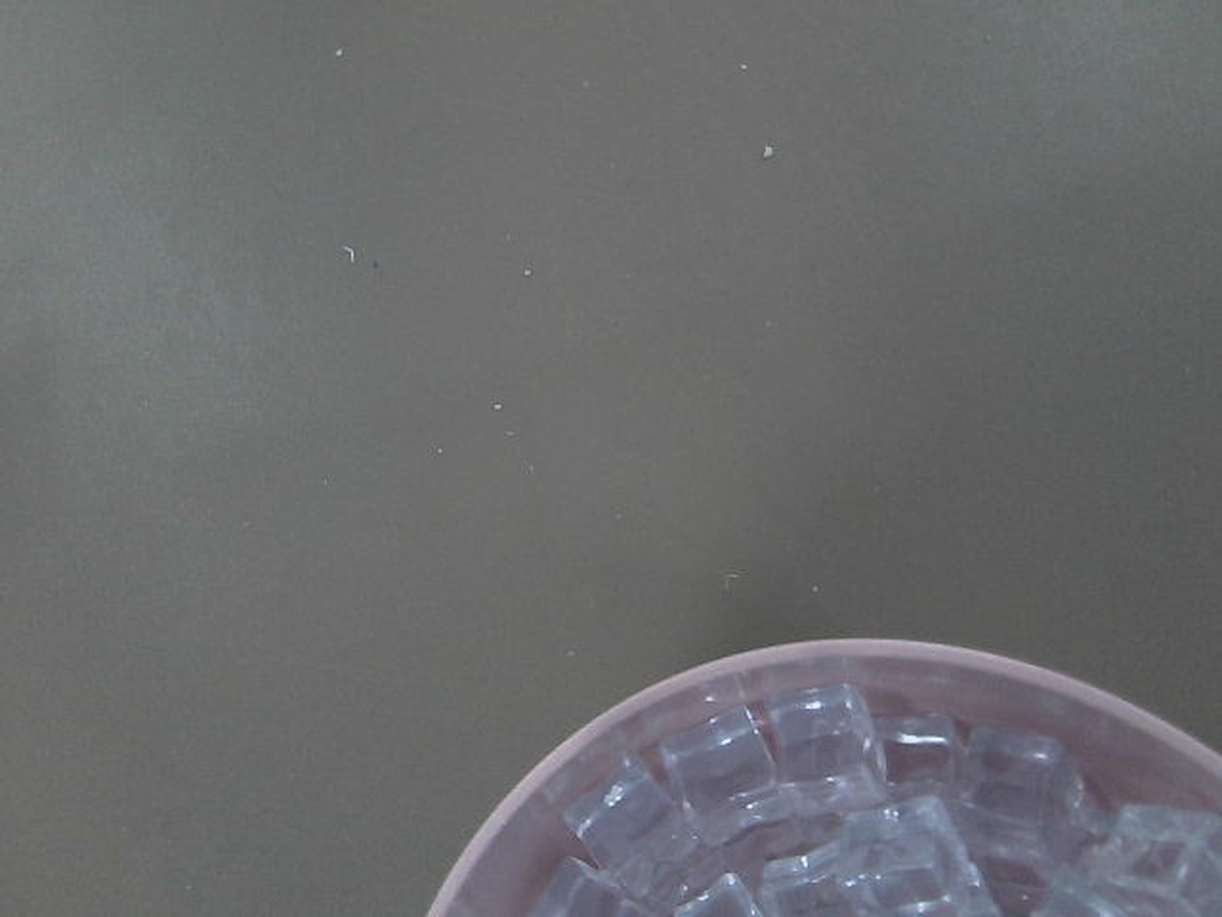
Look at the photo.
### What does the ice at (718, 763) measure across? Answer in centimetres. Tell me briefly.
The real-world width of the ice at (718, 763) is close to 2.4 centimetres.

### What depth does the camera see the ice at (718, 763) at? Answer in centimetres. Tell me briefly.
Measured from the camera, the ice at (718, 763) is 21.2 centimetres away.

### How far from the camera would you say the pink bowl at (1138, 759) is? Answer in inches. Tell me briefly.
From the lens, the pink bowl at (1138, 759) is about 7.1 inches away.

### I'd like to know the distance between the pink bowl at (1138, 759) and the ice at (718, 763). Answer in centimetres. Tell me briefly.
Going straight from the pink bowl at (1138, 759) to the ice at (718, 763) covers 8.8 centimetres.

